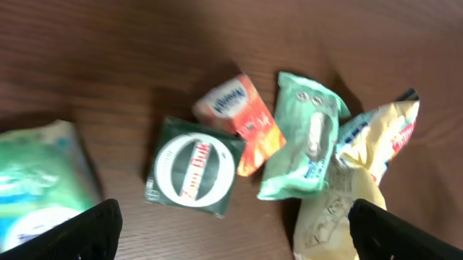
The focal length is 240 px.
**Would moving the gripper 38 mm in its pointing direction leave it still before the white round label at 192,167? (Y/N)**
Y

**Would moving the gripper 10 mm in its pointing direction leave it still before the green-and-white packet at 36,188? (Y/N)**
Y

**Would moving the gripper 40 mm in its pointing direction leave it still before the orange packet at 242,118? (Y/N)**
Y

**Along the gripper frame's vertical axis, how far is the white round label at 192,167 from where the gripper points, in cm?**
Go 2.4 cm down.

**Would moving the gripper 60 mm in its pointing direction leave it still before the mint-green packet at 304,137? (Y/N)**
Y

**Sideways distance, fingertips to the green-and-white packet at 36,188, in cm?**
It's 10.8 cm left.

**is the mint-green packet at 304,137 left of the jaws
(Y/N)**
N

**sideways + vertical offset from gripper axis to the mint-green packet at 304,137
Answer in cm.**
It's 6.3 cm right and 2.5 cm down.

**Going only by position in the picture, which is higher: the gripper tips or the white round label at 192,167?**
The white round label at 192,167 is higher in the picture.

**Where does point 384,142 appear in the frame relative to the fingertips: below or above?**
Point 384,142 appears above the fingertips in the frame.

